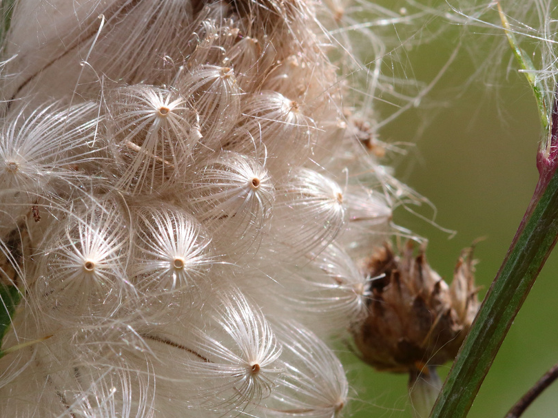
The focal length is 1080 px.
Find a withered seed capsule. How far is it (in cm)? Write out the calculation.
Location: (413, 311)
Edges: (377, 369), (468, 248)
Apparent span = √((468 - 377)² + (369 - 248)²) = 151 px
Real span ≈ 1.4 cm
Distance = focal length · real span / apparent span = 1080 · 1.4 / 151 = 10.0 cm
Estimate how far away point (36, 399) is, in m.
0.09
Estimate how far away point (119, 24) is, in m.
0.09
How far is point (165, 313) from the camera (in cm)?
8.9
